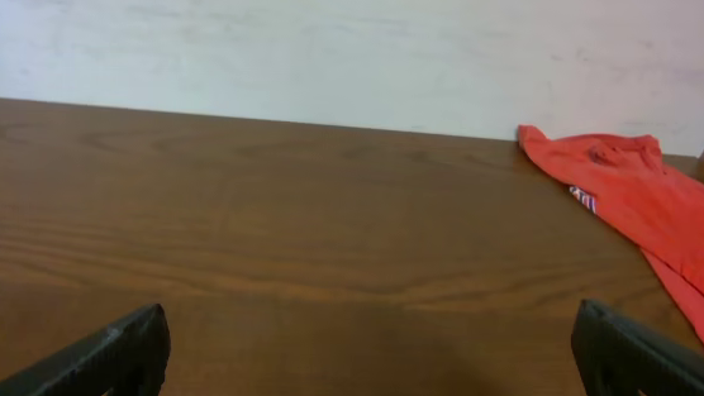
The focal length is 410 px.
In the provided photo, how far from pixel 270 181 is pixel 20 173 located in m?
0.259

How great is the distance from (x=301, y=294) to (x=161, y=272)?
0.116m

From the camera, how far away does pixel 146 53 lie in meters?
0.559

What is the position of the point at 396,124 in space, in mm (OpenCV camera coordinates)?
(67, -109, 605)

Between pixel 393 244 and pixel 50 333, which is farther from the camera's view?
pixel 393 244

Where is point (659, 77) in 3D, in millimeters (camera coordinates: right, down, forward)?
(443, -173, 564)

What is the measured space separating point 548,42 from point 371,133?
27.2 cm

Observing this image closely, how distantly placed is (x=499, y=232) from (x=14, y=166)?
526 mm

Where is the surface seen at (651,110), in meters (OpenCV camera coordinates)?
(0.452, -0.132, 0.593)

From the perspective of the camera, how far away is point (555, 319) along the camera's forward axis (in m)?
0.327

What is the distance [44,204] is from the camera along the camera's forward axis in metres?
0.404

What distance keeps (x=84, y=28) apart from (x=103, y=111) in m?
0.112

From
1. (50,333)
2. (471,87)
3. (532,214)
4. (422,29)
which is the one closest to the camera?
(50,333)

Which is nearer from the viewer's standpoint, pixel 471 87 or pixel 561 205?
pixel 561 205

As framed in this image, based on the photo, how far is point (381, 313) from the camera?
32.1 centimetres

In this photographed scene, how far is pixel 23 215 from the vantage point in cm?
38.7

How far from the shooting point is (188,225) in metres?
0.392

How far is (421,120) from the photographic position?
1.972 ft

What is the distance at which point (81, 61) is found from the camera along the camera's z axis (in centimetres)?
56.9

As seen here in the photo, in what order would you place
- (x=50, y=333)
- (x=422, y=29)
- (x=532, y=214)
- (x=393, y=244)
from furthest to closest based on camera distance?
(x=422, y=29), (x=532, y=214), (x=393, y=244), (x=50, y=333)

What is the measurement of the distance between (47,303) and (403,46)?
18.36 inches

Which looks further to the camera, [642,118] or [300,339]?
[642,118]

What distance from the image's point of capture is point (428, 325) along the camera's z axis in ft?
1.027
